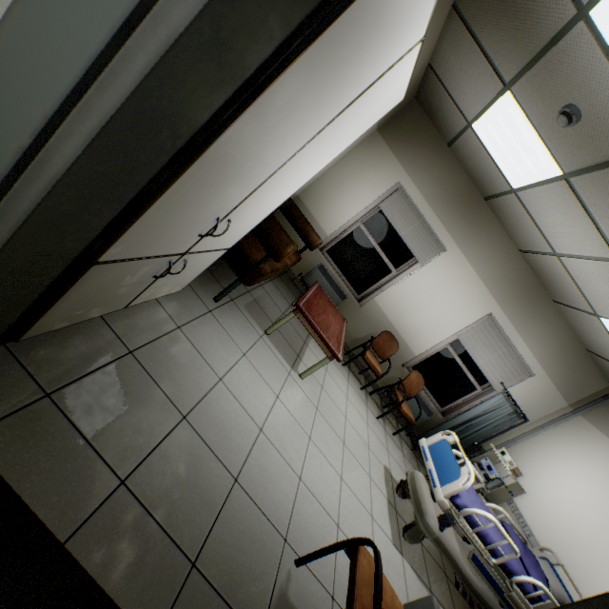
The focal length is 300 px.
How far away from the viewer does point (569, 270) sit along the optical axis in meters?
3.91

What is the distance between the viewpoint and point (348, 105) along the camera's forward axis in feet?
4.49

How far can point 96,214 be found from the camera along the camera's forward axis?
0.70 meters

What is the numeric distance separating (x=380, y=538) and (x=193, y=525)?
2.13m

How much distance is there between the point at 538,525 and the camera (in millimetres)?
4082

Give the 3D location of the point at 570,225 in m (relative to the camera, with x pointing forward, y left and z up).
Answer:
(3.30, -2.88, 0.86)

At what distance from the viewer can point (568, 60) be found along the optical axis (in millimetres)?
2148

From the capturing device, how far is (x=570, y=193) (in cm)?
299

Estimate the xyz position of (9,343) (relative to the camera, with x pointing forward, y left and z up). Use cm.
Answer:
(132, 127, -17)

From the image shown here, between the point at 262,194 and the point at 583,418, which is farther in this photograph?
the point at 583,418

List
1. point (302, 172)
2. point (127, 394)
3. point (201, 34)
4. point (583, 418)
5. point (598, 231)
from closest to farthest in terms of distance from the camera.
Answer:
point (201, 34) < point (127, 394) < point (302, 172) < point (598, 231) < point (583, 418)

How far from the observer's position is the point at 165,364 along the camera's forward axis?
6.40 feet

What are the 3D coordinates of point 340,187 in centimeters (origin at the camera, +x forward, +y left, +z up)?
(516, -60, 197)

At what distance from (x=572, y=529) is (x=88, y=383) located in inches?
219

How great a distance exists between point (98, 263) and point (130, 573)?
120cm

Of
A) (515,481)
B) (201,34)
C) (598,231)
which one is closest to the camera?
(201,34)

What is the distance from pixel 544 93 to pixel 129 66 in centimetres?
332

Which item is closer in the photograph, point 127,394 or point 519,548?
point 127,394

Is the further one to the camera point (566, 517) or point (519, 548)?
point (566, 517)

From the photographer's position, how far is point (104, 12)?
445 mm

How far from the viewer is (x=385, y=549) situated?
280cm

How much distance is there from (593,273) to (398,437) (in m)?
3.60

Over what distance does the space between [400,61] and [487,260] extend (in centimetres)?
453
